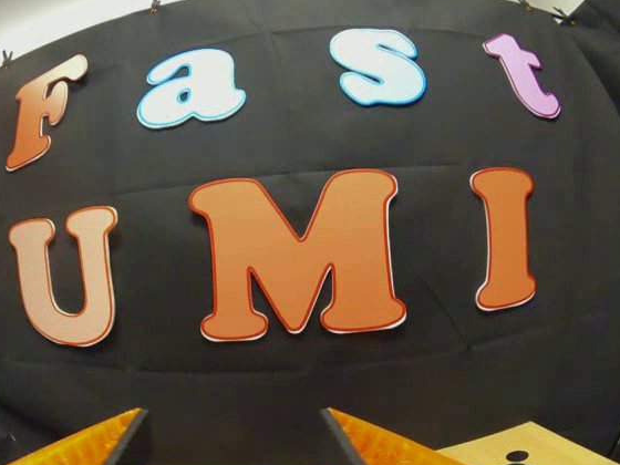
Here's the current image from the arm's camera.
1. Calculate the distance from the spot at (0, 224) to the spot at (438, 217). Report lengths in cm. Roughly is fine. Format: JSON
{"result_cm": 102}
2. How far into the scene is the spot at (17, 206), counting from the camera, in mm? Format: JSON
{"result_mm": 647}
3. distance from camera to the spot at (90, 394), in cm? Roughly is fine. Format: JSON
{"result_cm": 60}
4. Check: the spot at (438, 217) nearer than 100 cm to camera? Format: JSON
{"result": true}
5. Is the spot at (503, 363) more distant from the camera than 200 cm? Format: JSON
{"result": false}
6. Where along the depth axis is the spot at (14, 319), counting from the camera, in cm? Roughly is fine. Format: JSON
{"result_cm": 61}
